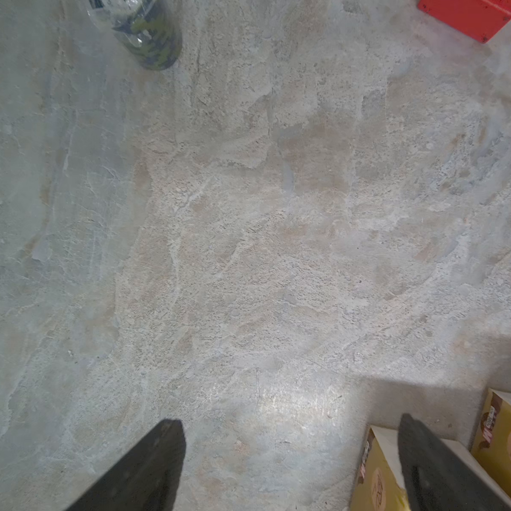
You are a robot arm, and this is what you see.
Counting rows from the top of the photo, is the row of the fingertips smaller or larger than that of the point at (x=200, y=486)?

The row number is smaller for the fingertips.

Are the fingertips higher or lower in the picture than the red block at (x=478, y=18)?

The fingertips are lower in the picture.

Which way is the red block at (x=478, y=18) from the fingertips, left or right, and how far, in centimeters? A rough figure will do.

13cm right, approximately.

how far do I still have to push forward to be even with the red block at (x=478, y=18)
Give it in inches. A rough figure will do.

Estimated 7in.

